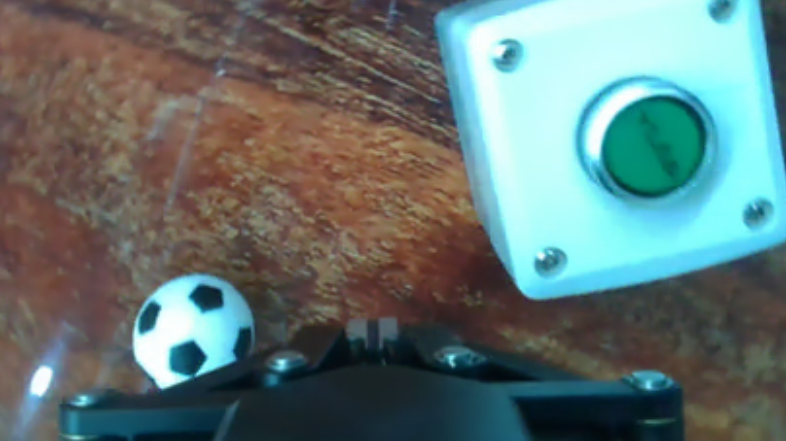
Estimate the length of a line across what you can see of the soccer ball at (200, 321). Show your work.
Actual size ≈ 3.4 cm
Edges: (133, 347), (246, 305)
Size in the image = √((246 − 133)² + (347 − 305)²) = 121 px
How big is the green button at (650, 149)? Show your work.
Actual size ≈ 2.4 cm
Edges: (617, 183), (691, 108)
Size in the image = √((691 − 617)² + (183 − 108)²) = 105 px
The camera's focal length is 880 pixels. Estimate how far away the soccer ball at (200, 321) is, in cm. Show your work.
Depth = focal length × actual size / size in the image = 880 × 3.4 / 121 = 24.7 cm
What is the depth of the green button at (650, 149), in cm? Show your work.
Depth = focal length × actual size / size in the image = 880 × 2.4 / 105 = 20.1 cm
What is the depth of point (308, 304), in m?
0.289
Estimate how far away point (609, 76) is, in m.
0.208
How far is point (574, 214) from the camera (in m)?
0.212
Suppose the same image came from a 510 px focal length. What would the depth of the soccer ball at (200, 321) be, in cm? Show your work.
Depth = focal length × actual size / size in the image = 510 × 3.4 / 121 = 14.3 cm
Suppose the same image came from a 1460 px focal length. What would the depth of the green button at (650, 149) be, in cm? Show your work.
Depth = focal length × actual size / size in the image = 1460 × 2.4 / 105 = 33.4 cm
